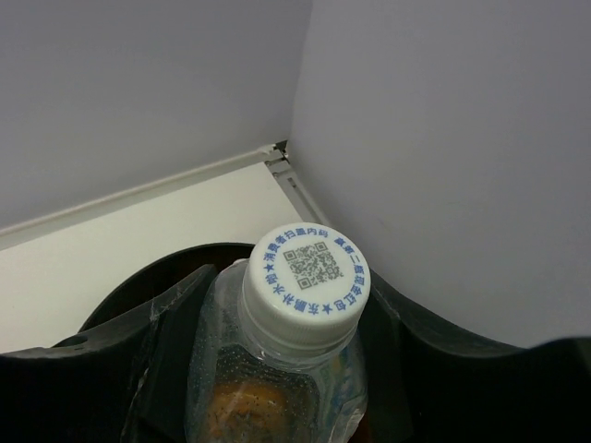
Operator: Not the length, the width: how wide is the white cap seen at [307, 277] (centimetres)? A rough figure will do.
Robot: It measures about 3 centimetres.
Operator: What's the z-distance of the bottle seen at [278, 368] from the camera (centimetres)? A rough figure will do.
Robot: Roughly 10 centimetres.
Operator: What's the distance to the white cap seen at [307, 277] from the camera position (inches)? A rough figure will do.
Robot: I'd estimate 4 inches.
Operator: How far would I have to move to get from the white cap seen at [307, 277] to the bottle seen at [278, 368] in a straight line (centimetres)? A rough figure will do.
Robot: I get 3 centimetres.
